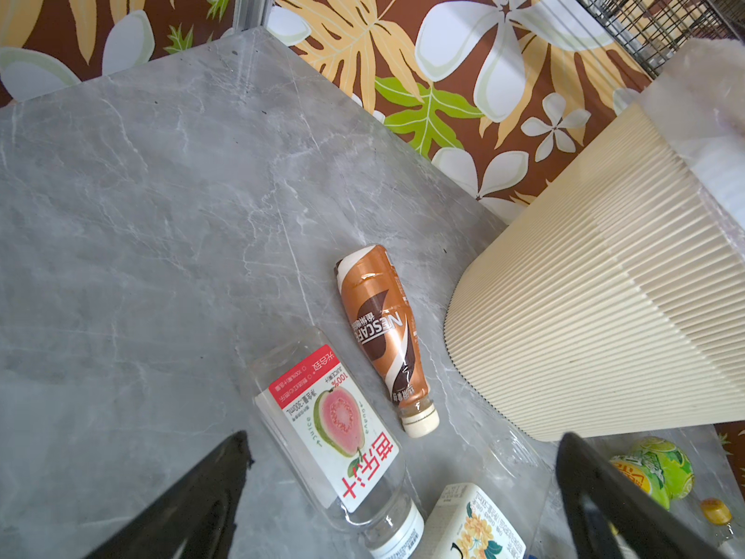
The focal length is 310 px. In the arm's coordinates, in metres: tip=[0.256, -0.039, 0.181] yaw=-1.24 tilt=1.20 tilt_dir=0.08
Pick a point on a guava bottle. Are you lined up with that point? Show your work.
Guava bottle: pixel (335, 441)
Where the gripper would land if lowered vertically: (262, 497)
Offset right in the picture ≈ 0.028 m
Offset up in the picture ≈ 0.027 m
Picture right, in the arm's axes = (cos(yaw), sin(yaw)) = (cos(-1.24), sin(-1.24)) = (0.325, -0.946)
Picture up, in the arm's axes = (-sin(yaw), cos(yaw)) = (0.946, 0.325)
Move = offset right * picture right + offset up * picture up = 0.028 * (0.325, -0.946) + 0.027 * (0.946, 0.325) = (0.035, -0.018) m
New position = tip + move = (0.256, -0.039) + (0.035, -0.018) = (0.291, -0.057) m
Distance to move = sqrt(0.035^2 + (-0.018)^2) = 0.039 m
Lined up (within 0.02 m)? 0.039 >= 0.02, so no
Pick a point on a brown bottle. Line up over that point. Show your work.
Brown bottle: pixel (375, 303)
Where the gripper would land if lowered vertically: (262, 497)
Offset right in the picture ≈ 0.049 m
Offset up in the picture ≈ 0.130 m
Picture right, in the arm's axes = (cos(yaw), sin(yaw)) = (cos(-1.24), sin(-1.24)) = (0.325, -0.946)
Picture up, in the arm's axes = (-sin(yaw), cos(yaw)) = (0.946, 0.325)
Move = offset right * picture right + offset up * picture up = 0.049 * (0.325, -0.946) + 0.130 * (0.946, 0.325) = (0.139, -0.004) m
New position = tip + move = (0.256, -0.039) + (0.139, -0.004) = (0.395, -0.043) m
Distance to move = sqrt(0.139^2 + (-0.004)^2) = 0.139 m
Lined up already (within 0.02 m)? 0.139 >= 0.02, so no
